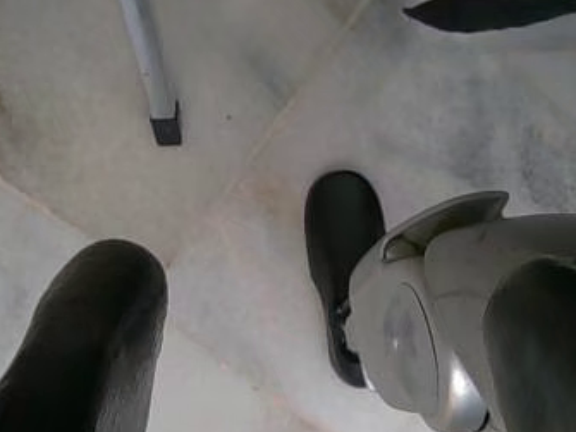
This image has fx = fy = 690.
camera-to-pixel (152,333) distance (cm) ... 9.5
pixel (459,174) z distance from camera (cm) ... 61.0
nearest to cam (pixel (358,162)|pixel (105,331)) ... pixel (105,331)
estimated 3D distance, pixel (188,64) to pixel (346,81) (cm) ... 13.4
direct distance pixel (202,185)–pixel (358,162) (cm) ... 13.6
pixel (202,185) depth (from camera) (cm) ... 60.0
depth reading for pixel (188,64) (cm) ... 59.2
